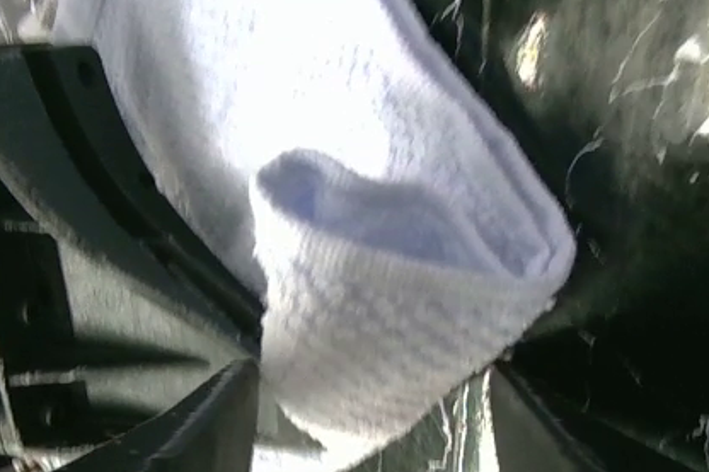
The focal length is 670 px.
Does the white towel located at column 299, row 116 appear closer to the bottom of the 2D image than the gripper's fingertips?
no
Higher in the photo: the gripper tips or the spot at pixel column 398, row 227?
the spot at pixel column 398, row 227
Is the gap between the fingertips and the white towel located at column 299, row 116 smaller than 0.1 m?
yes
